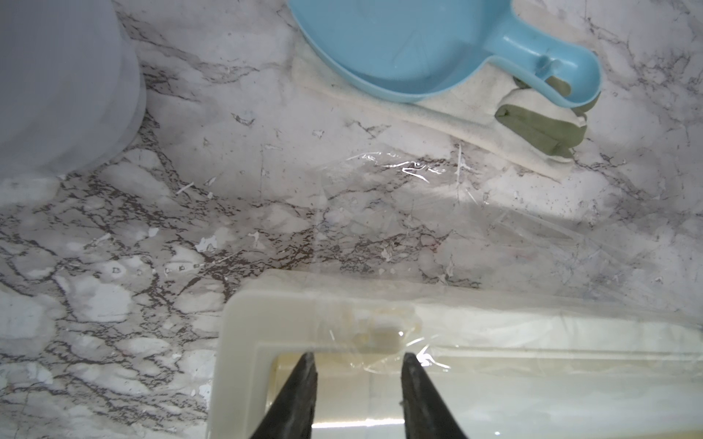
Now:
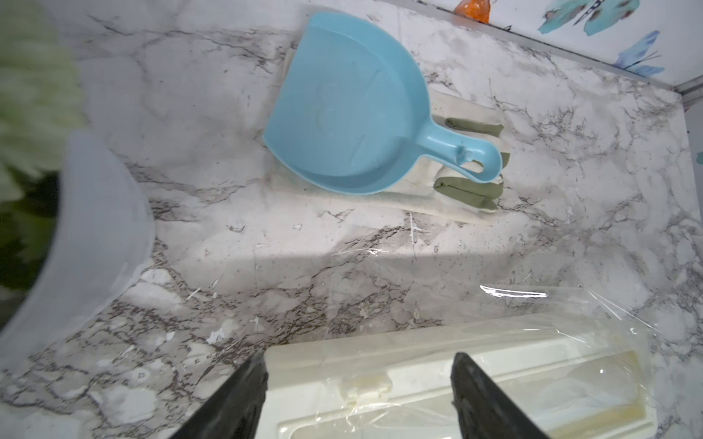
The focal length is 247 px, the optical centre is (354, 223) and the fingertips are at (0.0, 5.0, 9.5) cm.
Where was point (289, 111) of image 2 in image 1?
out of view
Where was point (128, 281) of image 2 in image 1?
[108, 155]
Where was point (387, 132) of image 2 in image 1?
[446, 31]
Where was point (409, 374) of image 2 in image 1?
[445, 321]
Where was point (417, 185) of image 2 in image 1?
[474, 110]
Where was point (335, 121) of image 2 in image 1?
[382, 3]
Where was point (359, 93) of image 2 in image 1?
out of view
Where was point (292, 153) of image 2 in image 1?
[323, 34]
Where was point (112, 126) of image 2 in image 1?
out of view
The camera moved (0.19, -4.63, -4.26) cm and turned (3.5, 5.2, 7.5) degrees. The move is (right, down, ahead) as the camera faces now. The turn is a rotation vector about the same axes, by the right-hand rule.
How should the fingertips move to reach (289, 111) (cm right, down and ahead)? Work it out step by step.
In image 1: out of view, so can't triangulate
Estimated depth ≈ 20.8 cm
Right of the camera ≈ -5.5 cm
Down from the camera ≈ -8.9 cm
From the fingertips = (right, down, depth) - fingertips = (-5.5, -8.9, 20.8) - (0.0, 5.0, 9.5) = (-5.5, -13.9, 11.3) cm
Between the fingers? no
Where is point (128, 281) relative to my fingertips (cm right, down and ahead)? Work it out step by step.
In image 1: (108, 155)
Lens distortion: small, but non-square pixels can throw off triangulation
Estimated depth ≈ 16.8 cm
Right of the camera ≈ -15.5 cm
Down from the camera ≈ 3.7 cm
From the fingertips = (right, down, depth) - fingertips = (-15.5, 3.7, 16.8) - (0.0, 5.0, 9.5) = (-15.5, -1.3, 7.3) cm
Between the fingers? no
